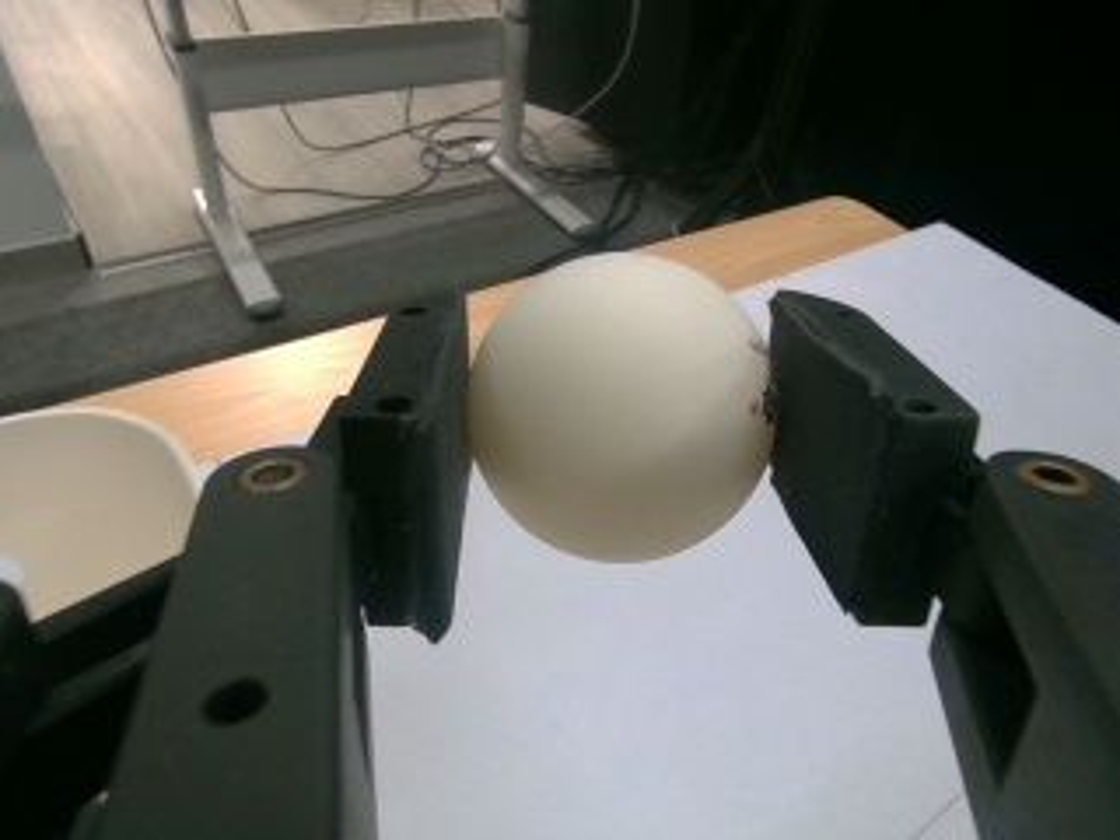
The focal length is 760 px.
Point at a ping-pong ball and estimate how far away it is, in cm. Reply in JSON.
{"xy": [617, 428], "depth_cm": 10.3}
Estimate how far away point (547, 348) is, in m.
0.106
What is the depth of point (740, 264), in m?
0.603
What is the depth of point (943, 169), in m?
1.384
